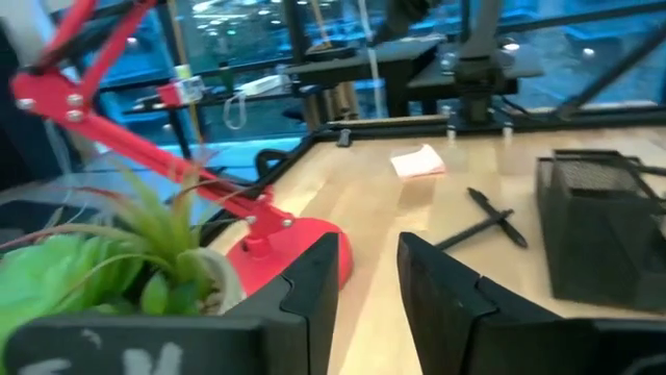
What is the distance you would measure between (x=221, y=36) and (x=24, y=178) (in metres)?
2.648

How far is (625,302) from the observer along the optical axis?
27.2 centimetres

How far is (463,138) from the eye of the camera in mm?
710

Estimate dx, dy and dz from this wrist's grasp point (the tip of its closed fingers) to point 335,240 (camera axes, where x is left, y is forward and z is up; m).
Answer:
(0.010, -0.013, 0.005)

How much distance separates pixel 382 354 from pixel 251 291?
137mm

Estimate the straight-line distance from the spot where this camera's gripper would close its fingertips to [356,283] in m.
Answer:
0.256

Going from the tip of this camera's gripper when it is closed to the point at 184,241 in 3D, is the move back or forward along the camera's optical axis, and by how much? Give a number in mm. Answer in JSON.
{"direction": "forward", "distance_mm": 67}

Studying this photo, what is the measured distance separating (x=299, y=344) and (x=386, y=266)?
0.333 meters

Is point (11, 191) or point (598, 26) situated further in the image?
point (11, 191)

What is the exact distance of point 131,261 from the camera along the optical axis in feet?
0.547

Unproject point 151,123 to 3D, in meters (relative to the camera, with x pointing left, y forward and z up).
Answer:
(2.276, 4.123, 0.823)

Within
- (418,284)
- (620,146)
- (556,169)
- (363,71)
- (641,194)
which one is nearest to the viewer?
(418,284)

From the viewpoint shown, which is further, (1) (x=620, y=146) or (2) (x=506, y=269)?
(1) (x=620, y=146)

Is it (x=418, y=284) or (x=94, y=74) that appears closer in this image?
(x=418, y=284)

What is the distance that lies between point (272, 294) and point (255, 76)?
2.805 m

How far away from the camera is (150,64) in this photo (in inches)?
153.75

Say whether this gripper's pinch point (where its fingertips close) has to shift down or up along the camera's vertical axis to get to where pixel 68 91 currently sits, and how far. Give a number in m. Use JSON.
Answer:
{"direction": "up", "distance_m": 0.102}

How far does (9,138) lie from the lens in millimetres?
3428

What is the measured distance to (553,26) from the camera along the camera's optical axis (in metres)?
2.626

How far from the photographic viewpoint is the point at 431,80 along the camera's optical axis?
1.035m

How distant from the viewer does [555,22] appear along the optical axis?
8.557 ft

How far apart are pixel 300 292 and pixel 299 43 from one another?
126.8 cm

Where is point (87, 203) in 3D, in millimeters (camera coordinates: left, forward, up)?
(2433, 3269, -131)

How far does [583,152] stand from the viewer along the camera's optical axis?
13.05 inches

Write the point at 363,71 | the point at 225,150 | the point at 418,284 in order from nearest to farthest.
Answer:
the point at 418,284 → the point at 363,71 → the point at 225,150

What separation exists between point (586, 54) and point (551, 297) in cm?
317.2

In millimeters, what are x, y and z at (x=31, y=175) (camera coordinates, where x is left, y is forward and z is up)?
(3296, 3606, 160)
